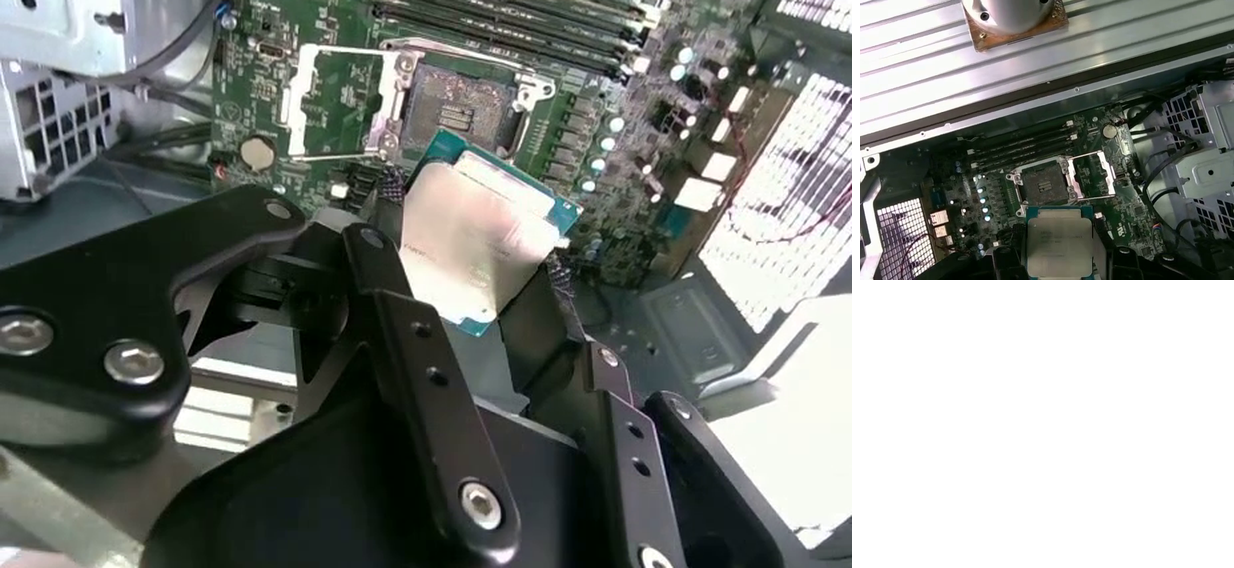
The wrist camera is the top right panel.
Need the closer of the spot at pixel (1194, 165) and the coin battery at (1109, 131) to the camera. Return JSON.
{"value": "spot at pixel (1194, 165)"}

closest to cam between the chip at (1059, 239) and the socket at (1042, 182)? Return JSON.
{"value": "chip"}

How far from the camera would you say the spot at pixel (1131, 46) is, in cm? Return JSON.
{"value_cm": 37.4}

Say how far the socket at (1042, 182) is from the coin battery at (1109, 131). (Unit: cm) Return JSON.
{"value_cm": 12.3}

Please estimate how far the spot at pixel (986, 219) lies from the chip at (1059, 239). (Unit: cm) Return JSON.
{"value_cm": 20.9}

